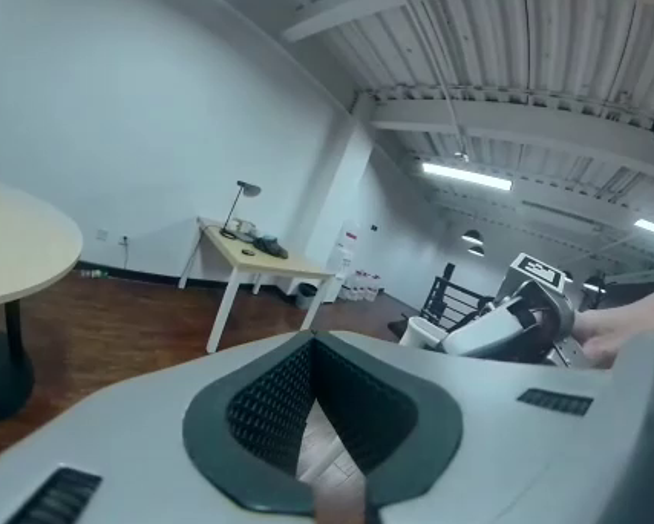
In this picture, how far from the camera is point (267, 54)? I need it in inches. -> 64.8 in
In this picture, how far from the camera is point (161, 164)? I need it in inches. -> 60.7 in
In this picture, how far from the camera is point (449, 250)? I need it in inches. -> 242.1 in
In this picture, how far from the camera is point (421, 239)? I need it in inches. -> 238.0 in
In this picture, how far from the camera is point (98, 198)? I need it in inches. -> 50.6 in
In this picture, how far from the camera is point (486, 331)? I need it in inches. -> 6.9 in
